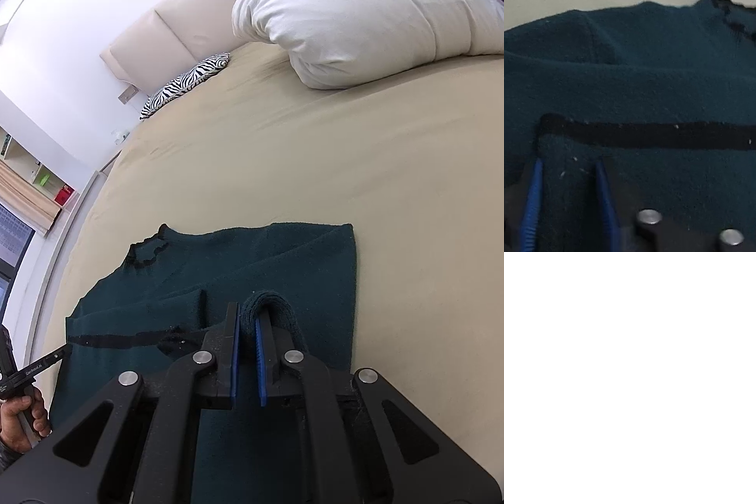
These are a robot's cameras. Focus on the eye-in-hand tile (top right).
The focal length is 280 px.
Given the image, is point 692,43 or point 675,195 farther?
point 692,43

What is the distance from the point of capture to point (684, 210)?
0.464ft

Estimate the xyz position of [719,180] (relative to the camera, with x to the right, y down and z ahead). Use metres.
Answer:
(0.054, 0.033, 0.157)

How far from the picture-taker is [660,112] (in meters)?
0.157

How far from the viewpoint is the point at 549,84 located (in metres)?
0.139

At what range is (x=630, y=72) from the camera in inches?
6.16

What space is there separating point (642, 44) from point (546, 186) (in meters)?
0.116

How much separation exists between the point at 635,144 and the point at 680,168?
2.9 cm

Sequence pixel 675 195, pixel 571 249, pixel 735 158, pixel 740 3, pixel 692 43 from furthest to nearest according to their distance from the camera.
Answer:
pixel 740 3 > pixel 692 43 > pixel 735 158 > pixel 675 195 > pixel 571 249

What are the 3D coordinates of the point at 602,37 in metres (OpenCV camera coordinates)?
(-0.016, -0.055, 0.166)

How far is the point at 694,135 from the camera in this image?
0.529ft

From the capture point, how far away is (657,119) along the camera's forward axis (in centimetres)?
15.5

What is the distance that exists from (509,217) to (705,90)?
13.7 cm

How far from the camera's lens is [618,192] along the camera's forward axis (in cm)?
9.8

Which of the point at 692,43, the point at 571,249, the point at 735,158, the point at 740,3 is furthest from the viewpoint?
the point at 740,3

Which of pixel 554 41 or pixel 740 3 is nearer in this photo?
pixel 554 41

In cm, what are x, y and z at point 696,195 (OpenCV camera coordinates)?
(3.8, 3.8, 14.7)

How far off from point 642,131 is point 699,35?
112 millimetres

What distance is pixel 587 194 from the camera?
12.5 centimetres

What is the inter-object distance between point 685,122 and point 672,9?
107mm

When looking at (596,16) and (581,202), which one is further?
(596,16)

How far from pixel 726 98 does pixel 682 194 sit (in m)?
0.073

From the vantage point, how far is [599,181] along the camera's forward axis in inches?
4.32
